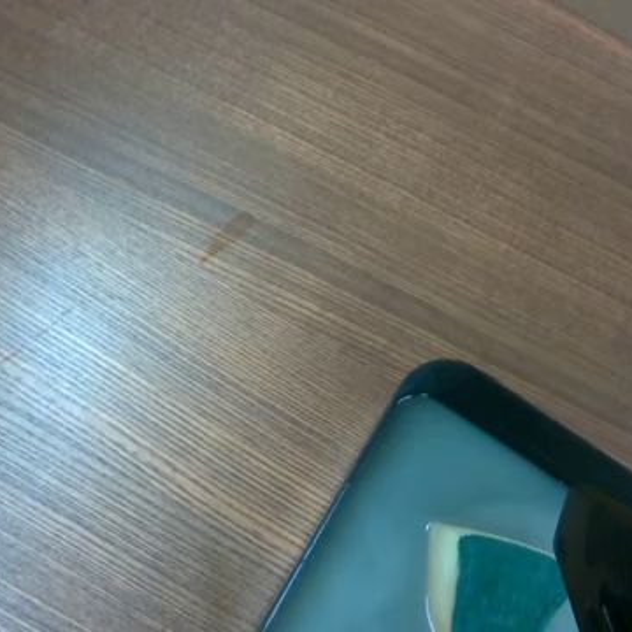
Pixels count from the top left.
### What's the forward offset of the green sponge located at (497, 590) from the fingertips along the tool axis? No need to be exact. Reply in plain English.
Along the tool axis, the green sponge located at (497, 590) sits beyond the tool tip by 0.08 m.

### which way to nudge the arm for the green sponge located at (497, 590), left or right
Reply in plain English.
From the hand's current position, the green sponge located at (497, 590) is to the right.

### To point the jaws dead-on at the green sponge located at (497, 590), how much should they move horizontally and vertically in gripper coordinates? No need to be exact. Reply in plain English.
The in-plane displacement from the gripper axis to the green sponge located at (497, 590) amounts to 0.09 m to the right and 0.12 m down.

